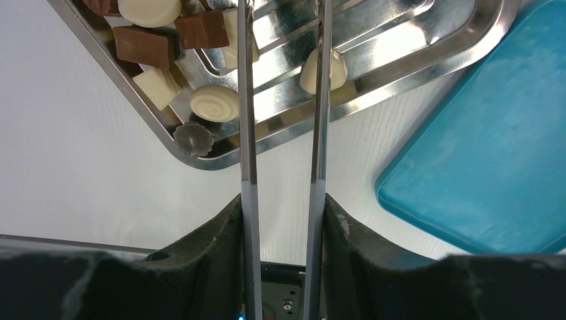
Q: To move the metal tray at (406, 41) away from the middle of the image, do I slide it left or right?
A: right
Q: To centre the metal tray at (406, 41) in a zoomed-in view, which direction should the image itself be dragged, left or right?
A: left
